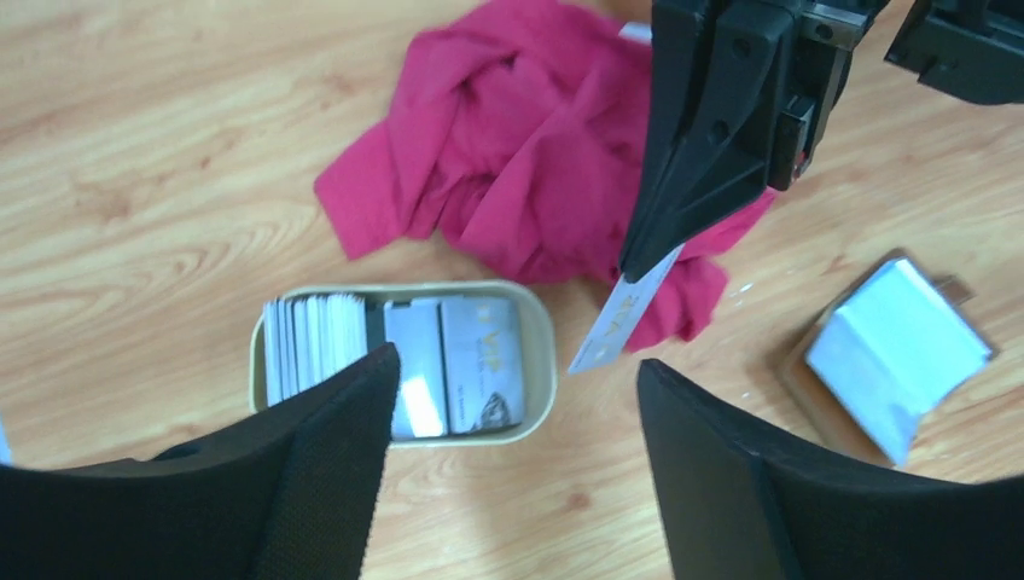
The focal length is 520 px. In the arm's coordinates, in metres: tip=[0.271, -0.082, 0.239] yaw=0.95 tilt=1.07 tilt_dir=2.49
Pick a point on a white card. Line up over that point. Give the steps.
White card: pixel (630, 296)
Going straight down, the gripper lands at: (504, 381)
Gap right in the picture ≈ 0.065 m
Gap up in the picture ≈ 0.044 m
Picture right, in the arm's axes = (cos(yaw), sin(yaw)) = (cos(0.95), sin(0.95)) = (0.582, 0.813)
Picture up, in the arm's axes = (-sin(yaw), cos(yaw)) = (-0.813, 0.582)
Move = gap right * picture right + gap up * picture up = 0.065 * (0.582, 0.813) + 0.044 * (-0.813, 0.582) = (0.002, 0.078) m
Goal = tip + move = (0.271, -0.082) + (0.002, 0.078) = (0.273, -0.004) m
Length of the move = sqrt(0.002^2 + 0.078^2) = 0.078 m
Lined up before moving (within 0.02 m)? 0.078 >= 0.02, so no
